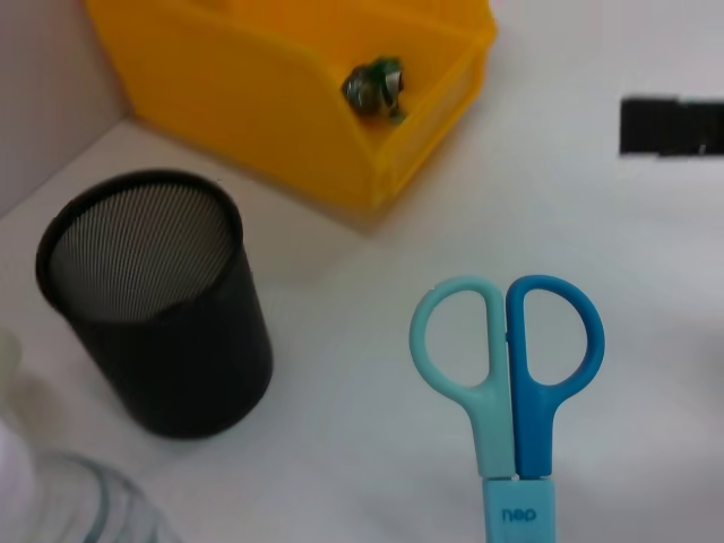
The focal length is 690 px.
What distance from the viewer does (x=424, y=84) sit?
0.459 m

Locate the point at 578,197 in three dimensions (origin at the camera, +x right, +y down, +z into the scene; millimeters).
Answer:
(138, -47, 425)

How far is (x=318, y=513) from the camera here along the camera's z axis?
1.033 feet

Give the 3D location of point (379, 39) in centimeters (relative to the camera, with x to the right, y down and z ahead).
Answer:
(1.7, -15.7, 46.2)

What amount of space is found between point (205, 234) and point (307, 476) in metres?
0.124

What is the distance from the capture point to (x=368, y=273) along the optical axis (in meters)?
0.398

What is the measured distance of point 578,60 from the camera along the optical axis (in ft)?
1.659

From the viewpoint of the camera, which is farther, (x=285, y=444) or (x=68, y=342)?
(x=68, y=342)

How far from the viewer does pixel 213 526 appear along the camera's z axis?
1.030 ft

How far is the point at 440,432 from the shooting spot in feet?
1.101

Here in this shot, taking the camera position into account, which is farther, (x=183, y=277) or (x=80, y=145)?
(x=80, y=145)

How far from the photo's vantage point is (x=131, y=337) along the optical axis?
26.3 cm

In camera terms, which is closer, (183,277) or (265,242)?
(183,277)

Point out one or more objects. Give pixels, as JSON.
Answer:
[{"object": "scissors", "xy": [510, 397]}]

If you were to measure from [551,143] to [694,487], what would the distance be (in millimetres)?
232

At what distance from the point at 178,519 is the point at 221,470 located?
0.093 ft

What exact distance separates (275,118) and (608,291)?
0.208m

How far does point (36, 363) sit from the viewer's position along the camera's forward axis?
37.2 centimetres
